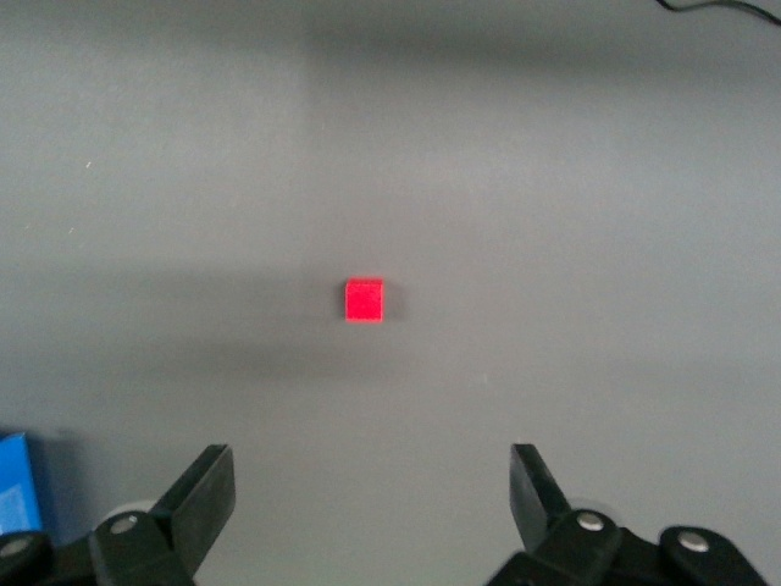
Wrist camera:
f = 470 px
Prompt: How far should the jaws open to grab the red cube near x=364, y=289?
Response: About 36 mm

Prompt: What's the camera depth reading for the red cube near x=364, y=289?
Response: About 471 mm

